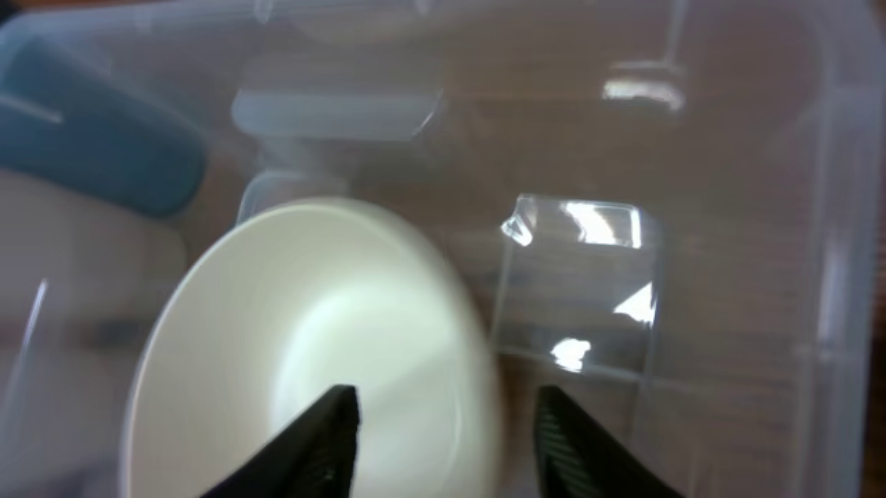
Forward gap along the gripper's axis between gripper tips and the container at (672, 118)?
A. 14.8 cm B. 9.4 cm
A

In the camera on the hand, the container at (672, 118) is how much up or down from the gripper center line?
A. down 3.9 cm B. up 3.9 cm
B

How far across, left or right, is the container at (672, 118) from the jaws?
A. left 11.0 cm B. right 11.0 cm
B

